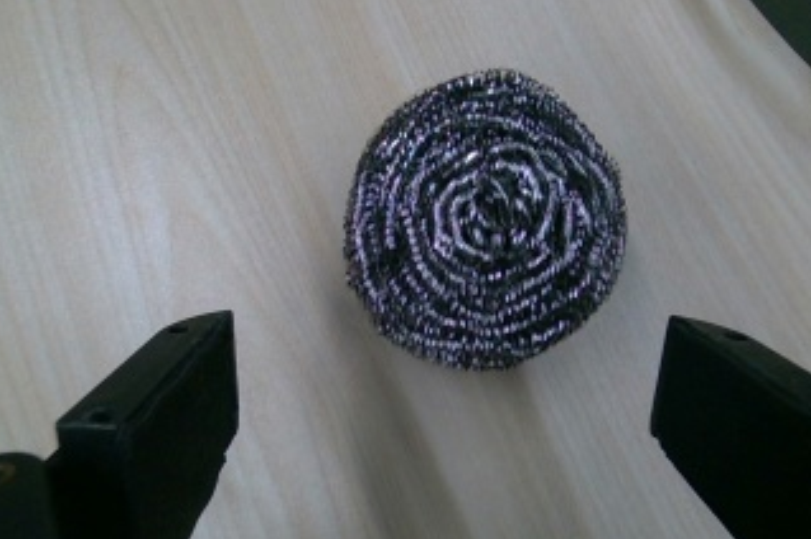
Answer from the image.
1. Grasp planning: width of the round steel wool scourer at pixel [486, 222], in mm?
57 mm
